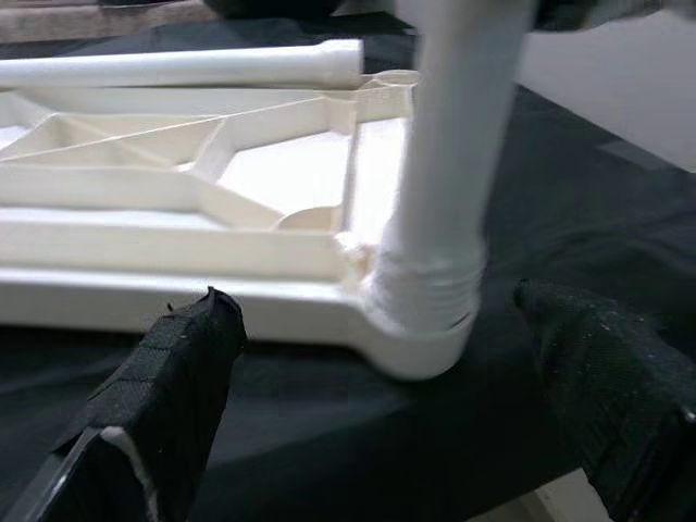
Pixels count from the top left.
Input: Between point 550,207 and point 246,226, how far is it? [inches] Digits only.
Output: 8.8
Input: I need to know: is point 583,200 nearer the camera than point 85,28 is?
Output: yes
Input: Camera distance of point 426,54? [inches] Digits only.
Output: 5.9
